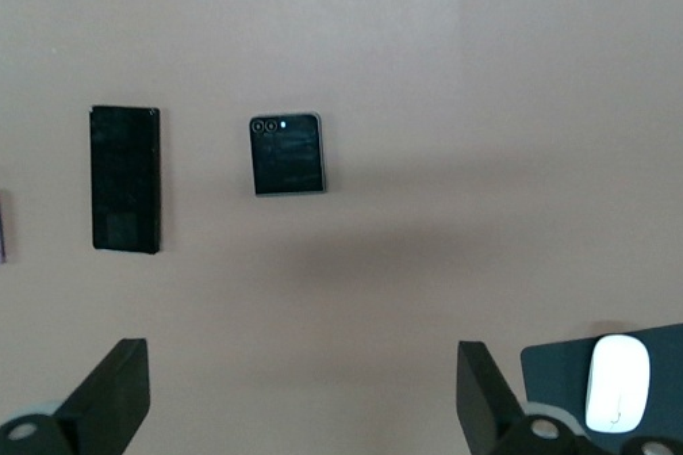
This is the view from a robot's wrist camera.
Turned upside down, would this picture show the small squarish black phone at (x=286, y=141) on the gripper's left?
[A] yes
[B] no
[B]
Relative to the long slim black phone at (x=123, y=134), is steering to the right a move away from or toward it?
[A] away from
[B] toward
[A]
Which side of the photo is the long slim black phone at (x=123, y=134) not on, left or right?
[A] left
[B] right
[B]
